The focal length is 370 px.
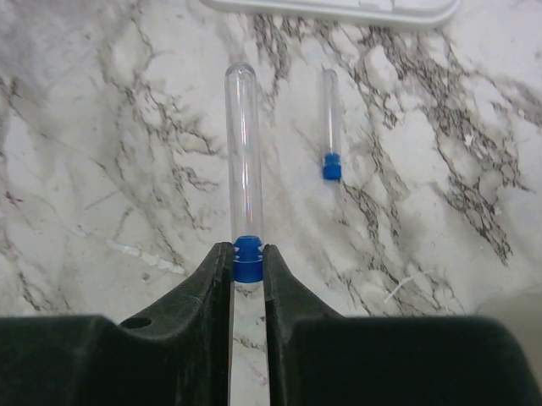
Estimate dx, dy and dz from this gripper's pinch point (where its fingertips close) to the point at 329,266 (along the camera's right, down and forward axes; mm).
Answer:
(48, 24, 102)

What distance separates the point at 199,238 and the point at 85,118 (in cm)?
12.8

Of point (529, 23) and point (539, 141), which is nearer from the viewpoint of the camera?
point (539, 141)

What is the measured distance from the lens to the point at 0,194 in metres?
0.26

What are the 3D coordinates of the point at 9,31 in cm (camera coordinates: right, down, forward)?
(-21.0, -13.8, 28.7)

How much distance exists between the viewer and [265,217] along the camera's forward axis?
25.7 cm

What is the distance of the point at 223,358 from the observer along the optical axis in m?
0.10

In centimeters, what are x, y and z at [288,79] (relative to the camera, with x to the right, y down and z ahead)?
(1.3, -9.4, 28.0)

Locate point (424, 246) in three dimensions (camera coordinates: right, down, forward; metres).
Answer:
(0.106, 0.030, 0.254)

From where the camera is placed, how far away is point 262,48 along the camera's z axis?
28.5 cm

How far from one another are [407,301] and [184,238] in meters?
0.16

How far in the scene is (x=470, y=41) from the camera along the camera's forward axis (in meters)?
0.29

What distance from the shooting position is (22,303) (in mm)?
244

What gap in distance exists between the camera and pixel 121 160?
0.27m

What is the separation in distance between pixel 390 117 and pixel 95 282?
0.792ft

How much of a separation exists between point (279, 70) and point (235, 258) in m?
0.19

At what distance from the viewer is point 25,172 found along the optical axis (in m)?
0.26

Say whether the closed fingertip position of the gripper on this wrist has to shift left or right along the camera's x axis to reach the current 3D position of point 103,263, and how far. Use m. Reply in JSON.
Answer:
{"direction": "left", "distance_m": 0.107}

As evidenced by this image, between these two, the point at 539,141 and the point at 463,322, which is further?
the point at 539,141

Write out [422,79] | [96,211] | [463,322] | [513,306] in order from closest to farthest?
[463,322], [513,306], [96,211], [422,79]

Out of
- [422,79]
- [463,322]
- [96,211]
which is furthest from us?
[422,79]

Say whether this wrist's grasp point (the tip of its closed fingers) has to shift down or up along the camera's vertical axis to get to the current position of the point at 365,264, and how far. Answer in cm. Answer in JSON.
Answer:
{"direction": "down", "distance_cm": 2.2}

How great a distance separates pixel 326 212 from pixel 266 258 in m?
0.14

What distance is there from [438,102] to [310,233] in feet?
0.46

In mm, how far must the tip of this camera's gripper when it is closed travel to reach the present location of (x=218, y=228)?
110

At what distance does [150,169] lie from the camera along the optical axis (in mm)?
264

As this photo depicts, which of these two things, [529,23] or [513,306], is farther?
[529,23]
